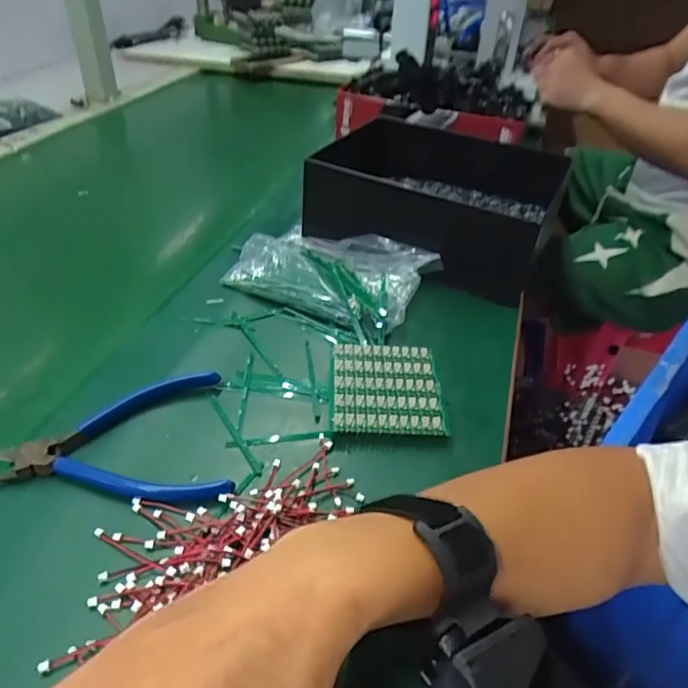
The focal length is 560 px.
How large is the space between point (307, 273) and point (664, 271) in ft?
2.42

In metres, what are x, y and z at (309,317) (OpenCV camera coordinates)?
(-0.031, -0.023, 0.488)

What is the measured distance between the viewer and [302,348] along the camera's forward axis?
18.09 inches

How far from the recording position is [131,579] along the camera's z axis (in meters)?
0.29

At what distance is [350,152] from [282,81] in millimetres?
806

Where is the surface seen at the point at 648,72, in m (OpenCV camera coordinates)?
(0.652, -0.581, 1.193)

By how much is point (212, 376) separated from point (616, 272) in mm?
825

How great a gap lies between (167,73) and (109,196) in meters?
0.44

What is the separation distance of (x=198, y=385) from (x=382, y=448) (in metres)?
0.14

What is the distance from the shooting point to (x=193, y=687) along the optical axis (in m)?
0.18

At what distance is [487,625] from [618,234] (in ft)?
3.01

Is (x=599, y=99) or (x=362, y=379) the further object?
(x=599, y=99)

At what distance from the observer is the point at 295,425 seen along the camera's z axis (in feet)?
1.28

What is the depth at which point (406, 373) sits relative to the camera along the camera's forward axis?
42.1cm

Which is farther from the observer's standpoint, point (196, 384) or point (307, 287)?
point (307, 287)

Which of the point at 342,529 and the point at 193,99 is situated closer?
the point at 342,529

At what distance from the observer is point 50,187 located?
0.95 meters

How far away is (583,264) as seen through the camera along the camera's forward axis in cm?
99.4

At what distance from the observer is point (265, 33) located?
1.32 m

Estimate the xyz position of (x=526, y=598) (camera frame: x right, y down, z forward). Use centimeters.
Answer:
(8.8, 12.2, 26.7)

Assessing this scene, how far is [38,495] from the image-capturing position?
34.0cm

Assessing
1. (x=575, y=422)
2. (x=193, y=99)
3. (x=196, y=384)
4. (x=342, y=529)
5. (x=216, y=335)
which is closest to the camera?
(x=342, y=529)

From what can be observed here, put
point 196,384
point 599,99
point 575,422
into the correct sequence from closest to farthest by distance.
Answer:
1. point 196,384
2. point 575,422
3. point 599,99
